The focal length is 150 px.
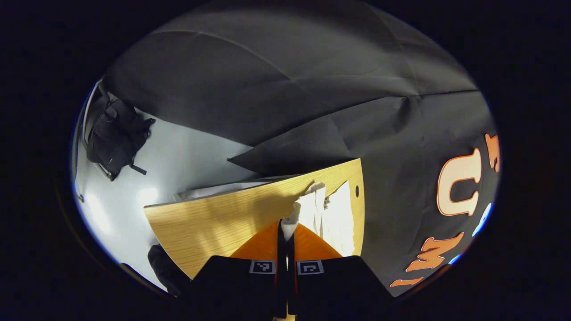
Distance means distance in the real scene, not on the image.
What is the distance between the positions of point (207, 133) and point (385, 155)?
3.324 ft

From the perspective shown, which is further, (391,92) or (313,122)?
(313,122)

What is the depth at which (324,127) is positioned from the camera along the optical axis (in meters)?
0.59

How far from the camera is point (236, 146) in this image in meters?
0.94

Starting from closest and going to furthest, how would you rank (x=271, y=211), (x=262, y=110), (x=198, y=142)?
(x=271, y=211)
(x=262, y=110)
(x=198, y=142)

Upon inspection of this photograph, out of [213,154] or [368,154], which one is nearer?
[368,154]

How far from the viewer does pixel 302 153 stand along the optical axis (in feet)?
2.41

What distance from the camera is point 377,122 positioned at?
1.619 ft

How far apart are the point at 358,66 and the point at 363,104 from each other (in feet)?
0.65

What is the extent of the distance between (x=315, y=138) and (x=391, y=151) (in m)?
0.39

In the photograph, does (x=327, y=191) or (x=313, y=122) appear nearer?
(x=327, y=191)

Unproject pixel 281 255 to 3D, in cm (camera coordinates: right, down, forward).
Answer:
(-0.2, 7.1, 7.8)

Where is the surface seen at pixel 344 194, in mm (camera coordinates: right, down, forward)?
(187, 112, 415)

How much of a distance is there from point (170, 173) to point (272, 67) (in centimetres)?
76.7

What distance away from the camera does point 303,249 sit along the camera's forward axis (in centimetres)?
8.5

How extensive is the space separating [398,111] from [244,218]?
0.65 meters

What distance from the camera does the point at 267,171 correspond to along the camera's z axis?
0.93 metres

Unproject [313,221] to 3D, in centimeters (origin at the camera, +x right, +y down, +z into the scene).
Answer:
(5.7, 13.1, 25.7)

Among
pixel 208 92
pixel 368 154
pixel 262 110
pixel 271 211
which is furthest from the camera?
pixel 368 154

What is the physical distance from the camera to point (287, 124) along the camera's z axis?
0.66 meters

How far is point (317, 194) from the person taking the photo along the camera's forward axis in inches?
10.35

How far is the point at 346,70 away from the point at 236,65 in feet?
1.05

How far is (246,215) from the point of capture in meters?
0.17
